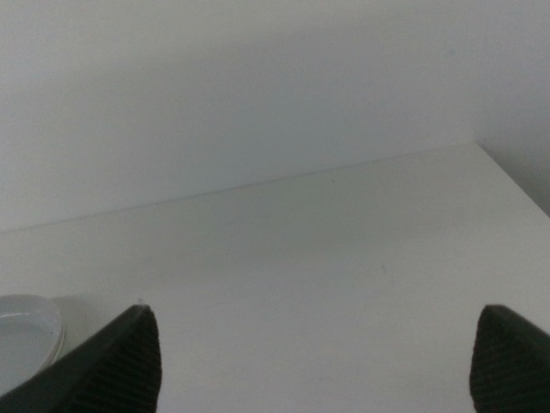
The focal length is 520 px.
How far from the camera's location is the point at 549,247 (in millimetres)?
421

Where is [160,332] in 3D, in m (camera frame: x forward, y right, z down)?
(0.421, -0.092, 0.101)

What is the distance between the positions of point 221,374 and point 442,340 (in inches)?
6.13

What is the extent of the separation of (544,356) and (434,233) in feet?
1.290

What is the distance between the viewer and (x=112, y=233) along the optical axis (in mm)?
590

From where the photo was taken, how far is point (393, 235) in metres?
0.481

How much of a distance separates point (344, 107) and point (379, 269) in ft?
0.813

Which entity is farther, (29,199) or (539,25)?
(29,199)

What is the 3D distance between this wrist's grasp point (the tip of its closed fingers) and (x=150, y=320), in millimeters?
38

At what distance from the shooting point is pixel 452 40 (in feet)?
1.901

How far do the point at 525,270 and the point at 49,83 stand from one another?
52.6 centimetres

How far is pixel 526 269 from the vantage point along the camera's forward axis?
1.317 ft

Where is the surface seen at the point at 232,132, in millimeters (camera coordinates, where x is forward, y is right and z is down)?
(633, -52, -90)

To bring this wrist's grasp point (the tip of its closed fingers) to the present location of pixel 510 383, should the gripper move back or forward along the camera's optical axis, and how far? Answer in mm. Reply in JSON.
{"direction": "back", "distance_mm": 19}

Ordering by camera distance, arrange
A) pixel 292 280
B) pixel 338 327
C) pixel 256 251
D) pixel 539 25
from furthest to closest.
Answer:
pixel 539 25
pixel 256 251
pixel 292 280
pixel 338 327

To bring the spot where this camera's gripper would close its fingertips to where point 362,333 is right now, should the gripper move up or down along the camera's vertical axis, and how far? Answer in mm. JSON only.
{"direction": "down", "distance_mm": 60}

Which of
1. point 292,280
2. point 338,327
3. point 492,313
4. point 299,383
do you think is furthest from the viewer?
point 292,280

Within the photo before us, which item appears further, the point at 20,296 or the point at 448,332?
the point at 20,296

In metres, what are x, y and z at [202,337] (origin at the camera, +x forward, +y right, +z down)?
(0.405, -0.056, 0.102)

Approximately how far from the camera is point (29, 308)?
474 millimetres

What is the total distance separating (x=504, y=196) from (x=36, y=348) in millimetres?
443

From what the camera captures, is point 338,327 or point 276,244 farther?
point 276,244

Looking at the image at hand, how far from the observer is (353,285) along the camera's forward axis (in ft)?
1.402

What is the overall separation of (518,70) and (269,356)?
44.5cm

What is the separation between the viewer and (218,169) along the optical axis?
2.147 feet

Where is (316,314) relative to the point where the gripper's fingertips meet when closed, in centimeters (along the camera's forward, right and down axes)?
(28.4, 2.3, 5.3)

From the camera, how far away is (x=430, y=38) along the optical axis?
57.9 cm
